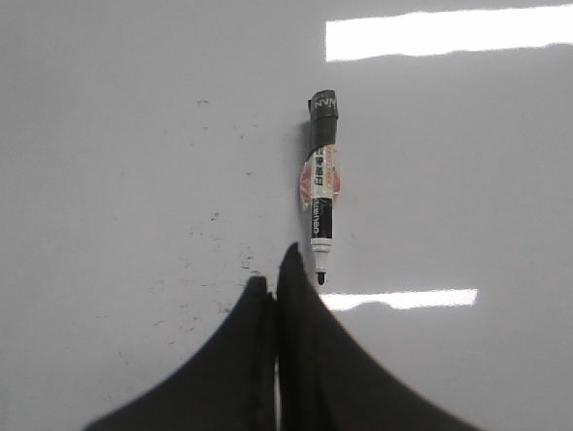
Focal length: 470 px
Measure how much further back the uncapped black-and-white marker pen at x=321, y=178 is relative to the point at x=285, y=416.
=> roughly 23.0 cm
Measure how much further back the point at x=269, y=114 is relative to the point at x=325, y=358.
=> roughly 28.5 cm
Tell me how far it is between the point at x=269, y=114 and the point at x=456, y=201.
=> roughly 15.4 cm
